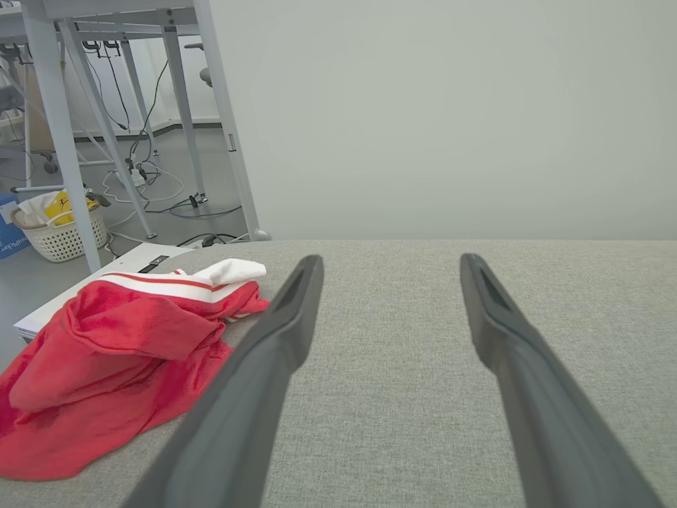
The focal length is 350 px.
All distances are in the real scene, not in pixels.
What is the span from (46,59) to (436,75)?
89.6 centimetres

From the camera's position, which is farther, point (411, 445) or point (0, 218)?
point (0, 218)

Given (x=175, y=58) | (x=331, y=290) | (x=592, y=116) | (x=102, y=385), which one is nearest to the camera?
(x=102, y=385)

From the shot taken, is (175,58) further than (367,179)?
Yes

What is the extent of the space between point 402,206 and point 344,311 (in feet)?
1.31

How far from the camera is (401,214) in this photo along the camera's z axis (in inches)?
27.54

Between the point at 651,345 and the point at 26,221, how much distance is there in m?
1.71

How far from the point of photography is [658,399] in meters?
0.22

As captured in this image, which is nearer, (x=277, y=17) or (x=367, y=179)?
(x=277, y=17)

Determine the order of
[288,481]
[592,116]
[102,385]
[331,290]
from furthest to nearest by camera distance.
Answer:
[592,116] > [331,290] > [102,385] > [288,481]

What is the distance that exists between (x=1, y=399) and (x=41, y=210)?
1.34 metres

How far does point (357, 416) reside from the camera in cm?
25.0

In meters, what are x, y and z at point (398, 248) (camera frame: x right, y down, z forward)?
(0.081, -0.008, 0.455)

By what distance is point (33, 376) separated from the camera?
0.799ft

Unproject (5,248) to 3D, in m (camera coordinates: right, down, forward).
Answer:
(-1.225, -0.023, 1.345)

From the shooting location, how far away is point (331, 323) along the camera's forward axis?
33.2 cm

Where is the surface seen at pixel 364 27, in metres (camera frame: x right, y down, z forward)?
(0.042, -0.364, 0.531)

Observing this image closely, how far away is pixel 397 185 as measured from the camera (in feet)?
2.19

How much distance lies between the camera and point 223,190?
1773 mm

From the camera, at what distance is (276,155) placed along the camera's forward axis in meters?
0.69

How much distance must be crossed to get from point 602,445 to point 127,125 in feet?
10.48

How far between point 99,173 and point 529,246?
2.43 meters

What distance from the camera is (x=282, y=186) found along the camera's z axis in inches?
28.53
